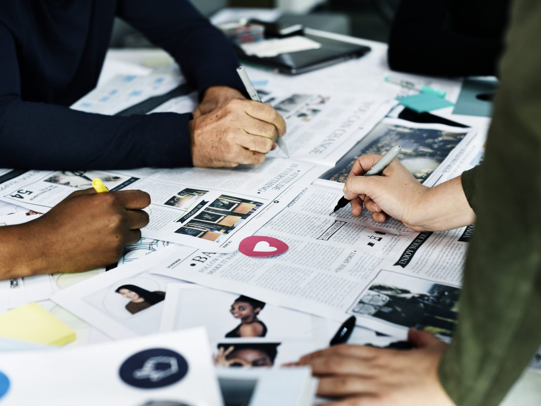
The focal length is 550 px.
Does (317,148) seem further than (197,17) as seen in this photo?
No

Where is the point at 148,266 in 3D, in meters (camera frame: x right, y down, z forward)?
(-0.18, 0.09, 0.80)

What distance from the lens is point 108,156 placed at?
42.5 inches

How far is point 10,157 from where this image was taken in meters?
1.07

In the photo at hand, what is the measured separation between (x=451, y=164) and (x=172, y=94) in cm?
76

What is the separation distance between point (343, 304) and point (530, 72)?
1.30 feet

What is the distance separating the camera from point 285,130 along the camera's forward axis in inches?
45.5

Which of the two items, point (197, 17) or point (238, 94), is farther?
point (197, 17)

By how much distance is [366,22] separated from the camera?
204 inches

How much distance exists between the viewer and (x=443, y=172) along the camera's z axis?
105 centimetres

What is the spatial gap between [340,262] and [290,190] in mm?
248

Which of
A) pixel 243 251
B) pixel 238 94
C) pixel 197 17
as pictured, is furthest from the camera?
pixel 197 17

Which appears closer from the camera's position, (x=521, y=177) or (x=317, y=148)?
(x=521, y=177)

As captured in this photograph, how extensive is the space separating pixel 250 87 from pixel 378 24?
4324 millimetres

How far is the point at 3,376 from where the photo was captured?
19.0 inches

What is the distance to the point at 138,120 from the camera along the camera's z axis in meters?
1.10

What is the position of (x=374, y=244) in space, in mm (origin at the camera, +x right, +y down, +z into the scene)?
(159, 63, 842)

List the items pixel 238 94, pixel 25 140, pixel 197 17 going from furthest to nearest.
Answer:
pixel 197 17 > pixel 238 94 > pixel 25 140

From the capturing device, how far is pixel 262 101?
1.41 meters

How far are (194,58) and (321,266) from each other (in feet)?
3.04

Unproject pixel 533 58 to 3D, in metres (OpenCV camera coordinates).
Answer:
(0.18, -0.10, 0.38)

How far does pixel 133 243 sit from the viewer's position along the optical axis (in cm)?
86

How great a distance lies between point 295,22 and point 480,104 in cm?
109
